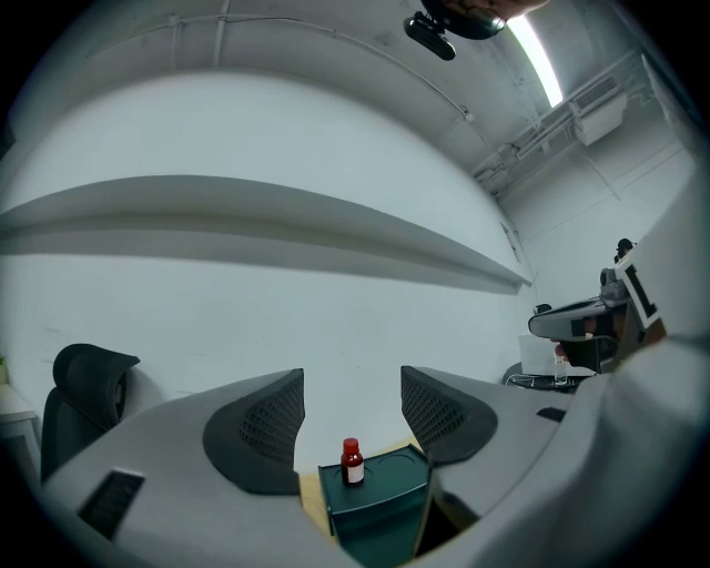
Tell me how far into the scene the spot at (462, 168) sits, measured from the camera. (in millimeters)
1645 millimeters
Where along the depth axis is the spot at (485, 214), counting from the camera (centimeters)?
128 centimeters
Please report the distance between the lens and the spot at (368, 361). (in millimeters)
495 millimeters
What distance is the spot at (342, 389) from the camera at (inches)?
17 inches
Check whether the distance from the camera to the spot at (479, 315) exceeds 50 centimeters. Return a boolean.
True
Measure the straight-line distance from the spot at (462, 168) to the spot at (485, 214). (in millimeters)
905 millimeters
